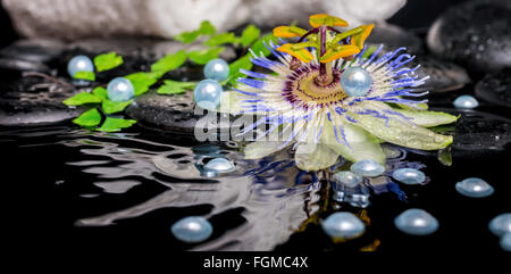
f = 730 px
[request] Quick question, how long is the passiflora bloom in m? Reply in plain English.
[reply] That's around 0.080 metres.
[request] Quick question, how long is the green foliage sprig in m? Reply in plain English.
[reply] That's around 0.097 metres.
